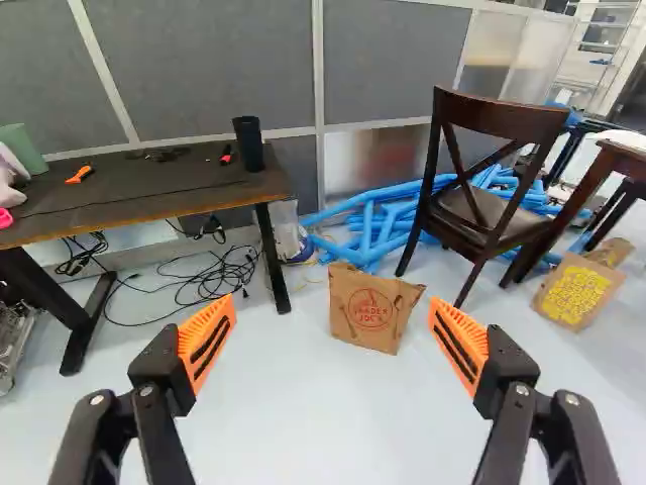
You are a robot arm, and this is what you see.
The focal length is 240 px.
Taking depth into account, the long dark table near (x=132, y=193) and the brown paper bag near (x=368, y=316) are 0.922 m apart.
Measured across, the brown paper bag near (x=368, y=316) comes to 0.324 m.
Of the black cup near (x=249, y=144) and the brown paper bag near (x=368, y=316), the one nearer the lens is the black cup.
